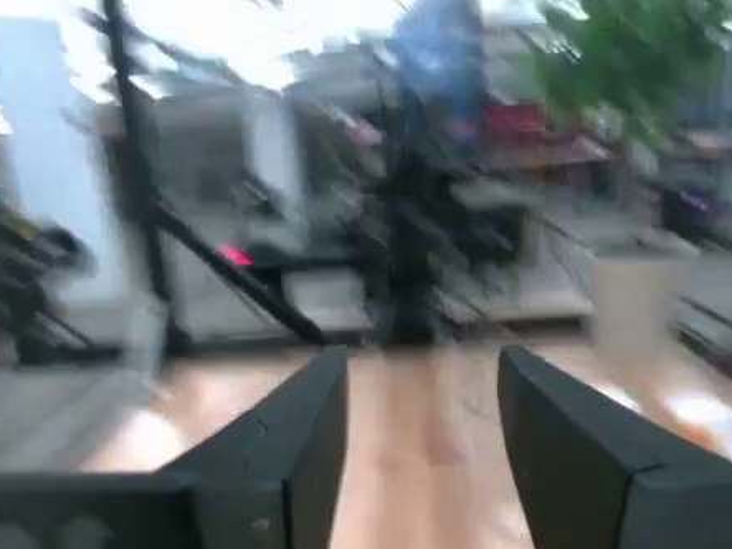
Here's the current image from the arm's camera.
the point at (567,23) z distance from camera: 66 cm
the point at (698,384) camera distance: 61 cm
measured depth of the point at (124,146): 71 cm
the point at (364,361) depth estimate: 74 cm
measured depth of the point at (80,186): 289 cm
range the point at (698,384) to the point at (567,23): 46 cm
